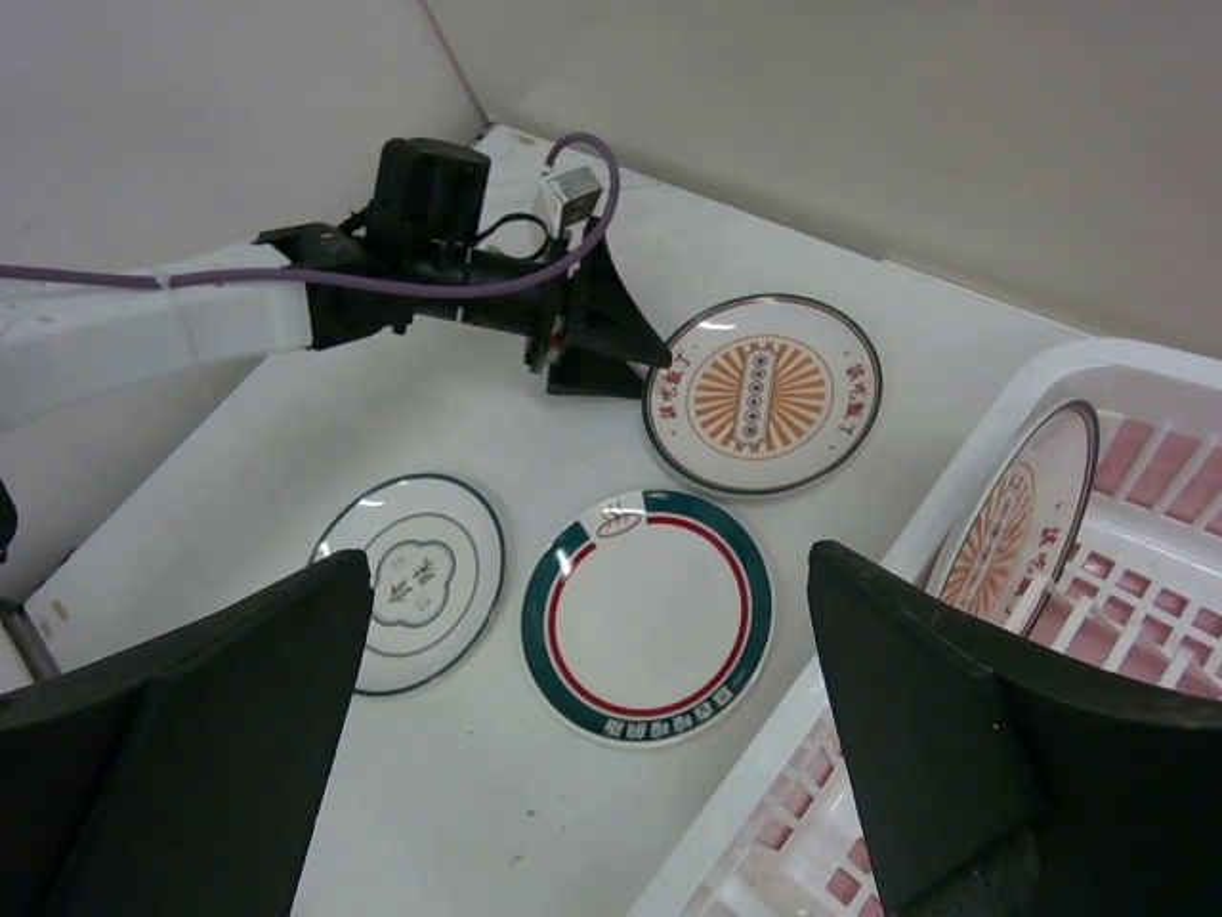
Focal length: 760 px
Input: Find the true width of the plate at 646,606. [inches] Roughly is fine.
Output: 7 in
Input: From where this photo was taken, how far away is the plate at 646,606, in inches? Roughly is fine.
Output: 21 in
